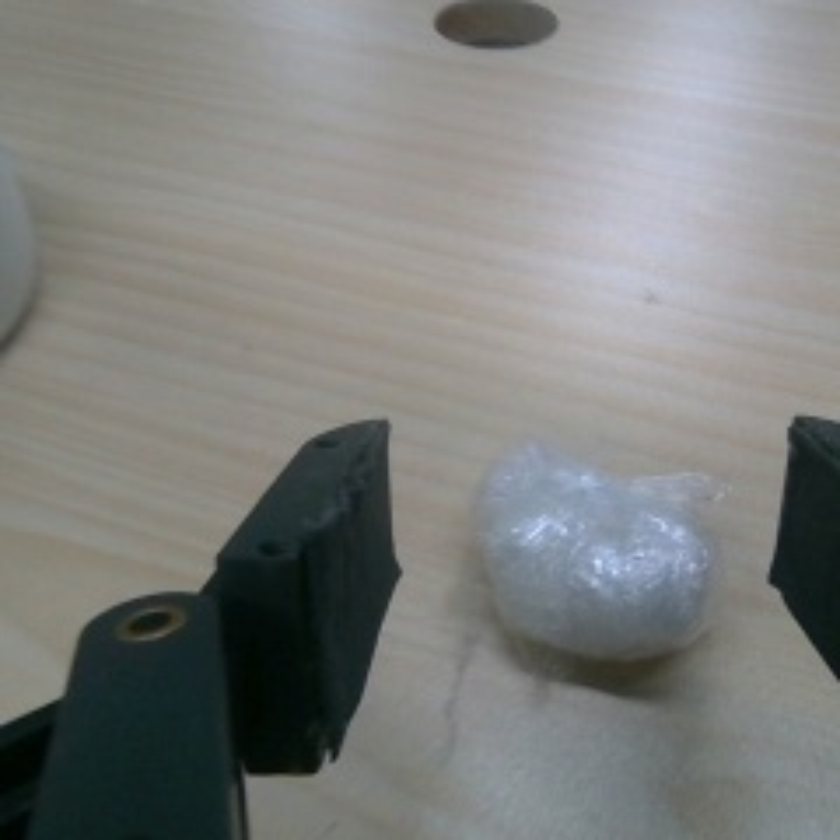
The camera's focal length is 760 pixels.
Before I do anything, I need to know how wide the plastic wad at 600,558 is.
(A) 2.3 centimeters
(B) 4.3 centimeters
B
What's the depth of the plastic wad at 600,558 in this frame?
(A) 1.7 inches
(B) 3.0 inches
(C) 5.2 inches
C
